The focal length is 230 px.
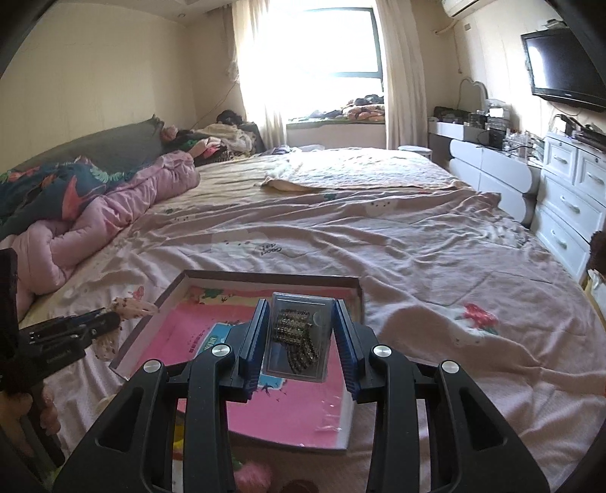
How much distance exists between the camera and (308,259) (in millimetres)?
428

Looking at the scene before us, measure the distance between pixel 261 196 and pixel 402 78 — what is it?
239.4cm

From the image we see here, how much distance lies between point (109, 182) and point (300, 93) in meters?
2.68

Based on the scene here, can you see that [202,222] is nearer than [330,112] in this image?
Yes

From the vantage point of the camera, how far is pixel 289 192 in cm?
80.2

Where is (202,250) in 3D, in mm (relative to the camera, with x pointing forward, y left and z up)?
(511, 229, -2)

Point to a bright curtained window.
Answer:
(322, 49)

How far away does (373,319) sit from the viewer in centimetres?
28.2

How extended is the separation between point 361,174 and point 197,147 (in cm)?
158.3

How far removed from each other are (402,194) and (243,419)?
672mm

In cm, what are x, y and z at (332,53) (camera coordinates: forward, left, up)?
(229.0, -42.7, 264.3)

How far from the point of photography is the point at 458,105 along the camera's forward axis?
1891 millimetres

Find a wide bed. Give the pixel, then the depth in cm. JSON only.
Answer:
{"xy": [341, 235], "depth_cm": 47.5}

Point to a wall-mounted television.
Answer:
(564,65)

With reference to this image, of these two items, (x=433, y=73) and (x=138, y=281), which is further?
(x=433, y=73)

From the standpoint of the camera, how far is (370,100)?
7.698ft

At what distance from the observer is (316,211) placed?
59.2cm

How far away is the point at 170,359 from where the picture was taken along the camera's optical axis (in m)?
0.26

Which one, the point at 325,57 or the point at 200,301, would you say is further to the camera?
the point at 325,57

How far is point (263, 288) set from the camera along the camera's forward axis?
0.36 m
